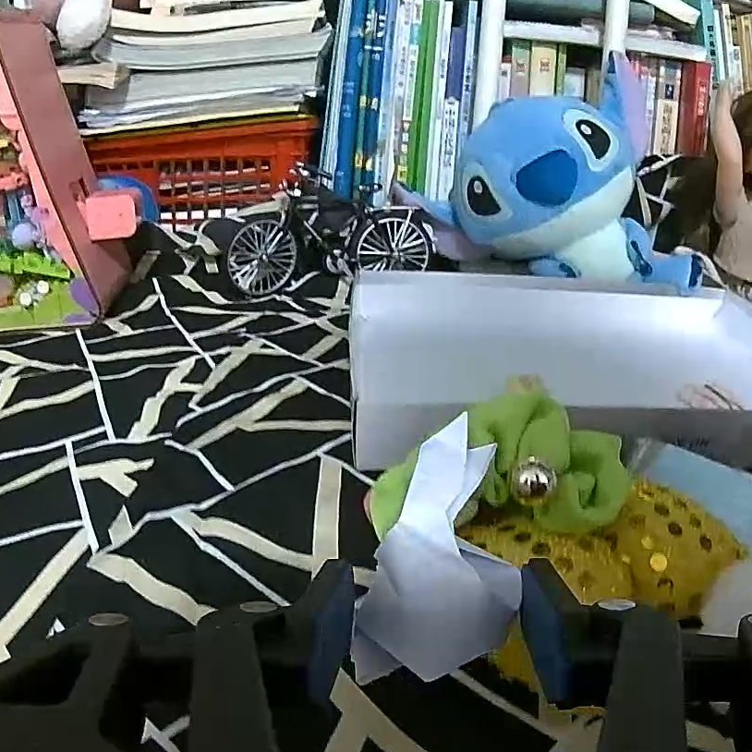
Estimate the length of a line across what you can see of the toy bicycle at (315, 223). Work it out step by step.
True span ≈ 14.8 cm
Endpoints: (230, 238), (409, 208)
Span in pixels = sqrt((409 - 230)^2 + (238 - 208)^2) = 181 px
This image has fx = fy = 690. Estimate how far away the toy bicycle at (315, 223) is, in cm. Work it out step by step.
Depth = focal length * true span / span in pixels = 690 * 14.8 / 181 = 56.4 cm
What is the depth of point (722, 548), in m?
0.226
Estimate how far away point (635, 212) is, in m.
0.603
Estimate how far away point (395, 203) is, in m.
0.580
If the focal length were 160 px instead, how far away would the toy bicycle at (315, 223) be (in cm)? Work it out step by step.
Depth = focal length * true span / span in pixels = 160 * 14.8 / 181 = 13.1 cm
